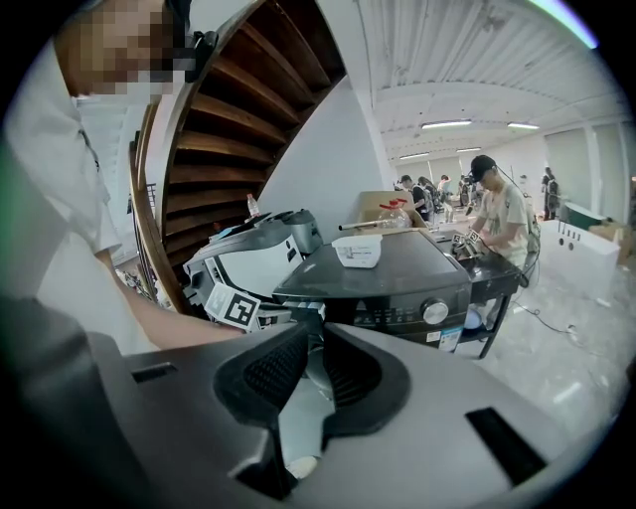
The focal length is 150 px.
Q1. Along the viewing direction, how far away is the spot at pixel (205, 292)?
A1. 76 centimeters

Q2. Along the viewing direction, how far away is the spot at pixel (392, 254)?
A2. 54 centimeters

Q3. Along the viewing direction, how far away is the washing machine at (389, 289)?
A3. 35 centimeters

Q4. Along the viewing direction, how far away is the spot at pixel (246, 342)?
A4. 7 centimeters

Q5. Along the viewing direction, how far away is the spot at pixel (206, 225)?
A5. 156 centimeters

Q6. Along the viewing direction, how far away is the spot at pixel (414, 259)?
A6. 45 centimeters

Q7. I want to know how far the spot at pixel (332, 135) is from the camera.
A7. 141 centimeters

